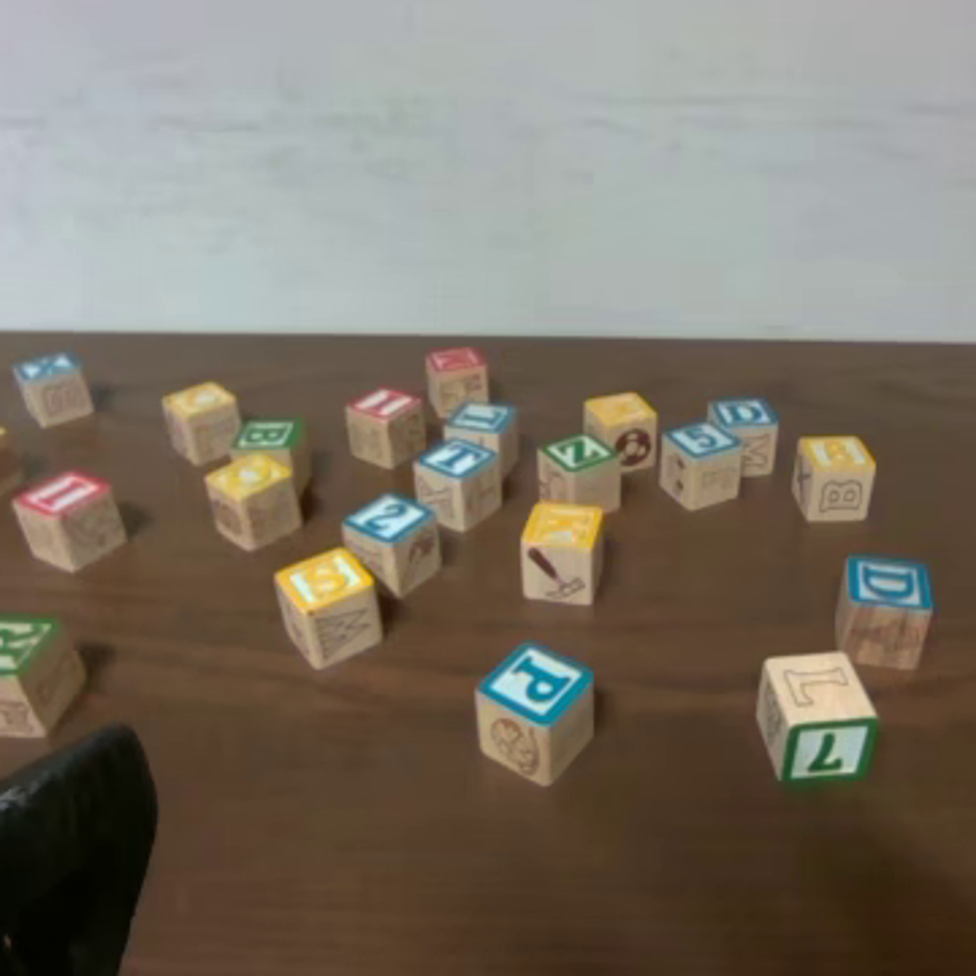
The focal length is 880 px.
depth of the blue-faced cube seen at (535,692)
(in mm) 288 mm
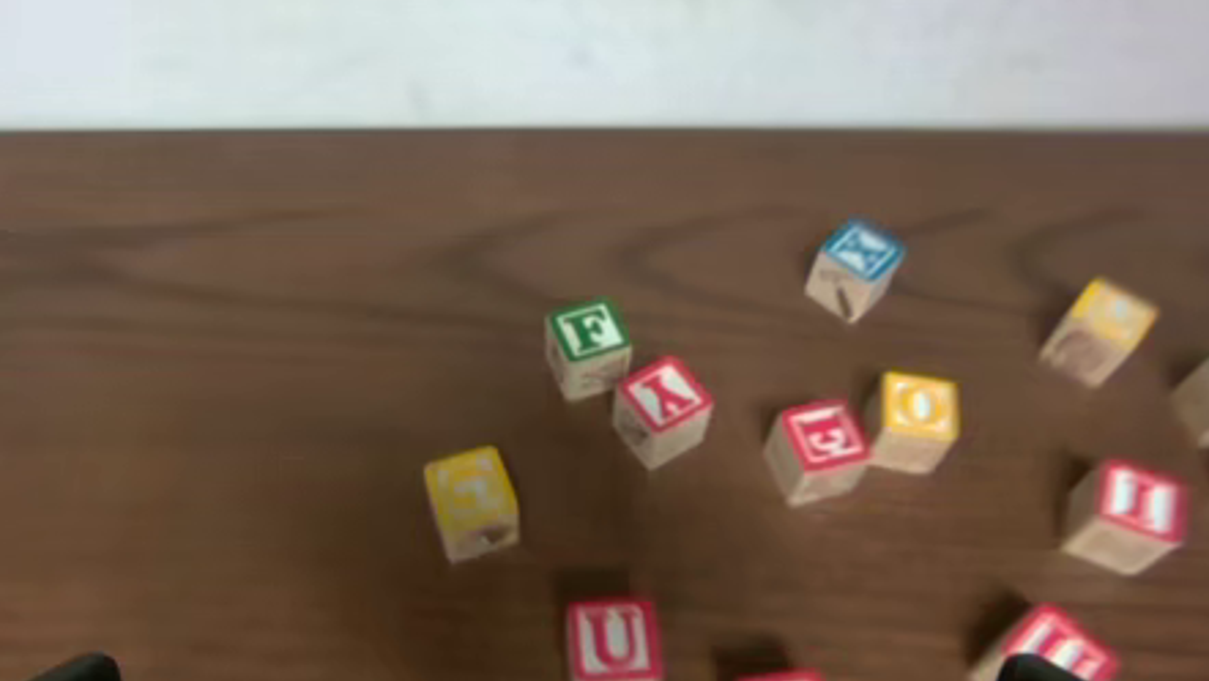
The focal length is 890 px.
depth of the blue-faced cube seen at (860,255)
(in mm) 416 mm
